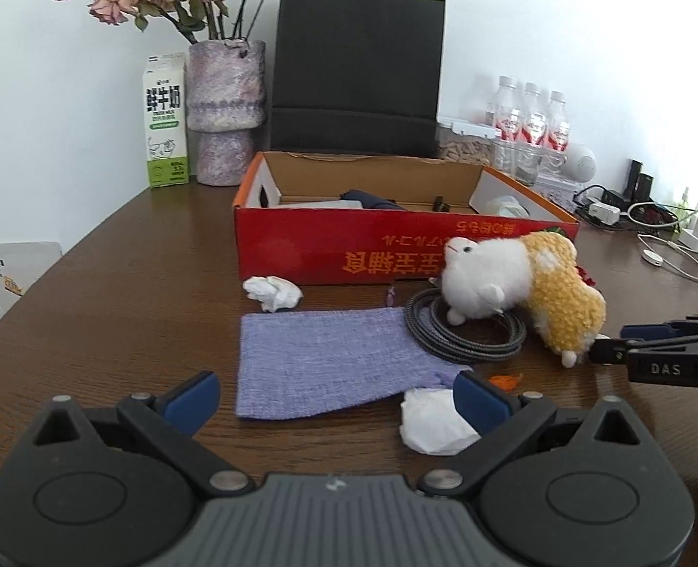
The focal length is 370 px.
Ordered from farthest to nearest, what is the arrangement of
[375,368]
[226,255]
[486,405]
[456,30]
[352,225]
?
[456,30] > [226,255] > [352,225] > [375,368] > [486,405]

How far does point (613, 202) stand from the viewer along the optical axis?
25.58 inches

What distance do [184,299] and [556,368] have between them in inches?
11.83

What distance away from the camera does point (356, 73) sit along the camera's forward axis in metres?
0.483

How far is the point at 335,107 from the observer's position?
508 mm

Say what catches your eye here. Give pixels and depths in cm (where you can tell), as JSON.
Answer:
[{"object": "coiled grey cable", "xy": [459, 338]}, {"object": "black paper bag", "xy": [356, 68], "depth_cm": 48.0}, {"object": "open red cardboard box", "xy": [321, 250], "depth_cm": 29.2}, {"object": "purple cloth", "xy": [321, 362], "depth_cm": 22.7}]

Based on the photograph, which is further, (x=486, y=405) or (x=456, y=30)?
(x=456, y=30)

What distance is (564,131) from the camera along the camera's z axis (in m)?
0.585

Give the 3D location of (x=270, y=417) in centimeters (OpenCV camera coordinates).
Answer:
(-4.2, 7.2, 18.3)

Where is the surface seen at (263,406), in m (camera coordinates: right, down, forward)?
(-0.046, 0.067, 0.188)

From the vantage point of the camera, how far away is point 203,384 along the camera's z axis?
116 mm

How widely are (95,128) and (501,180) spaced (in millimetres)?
764

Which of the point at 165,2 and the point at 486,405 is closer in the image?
the point at 486,405

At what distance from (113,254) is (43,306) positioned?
10.7 centimetres

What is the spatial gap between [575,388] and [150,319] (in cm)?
32.5

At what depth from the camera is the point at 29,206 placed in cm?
63.5

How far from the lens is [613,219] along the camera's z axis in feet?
1.839

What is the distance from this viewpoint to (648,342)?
182 mm
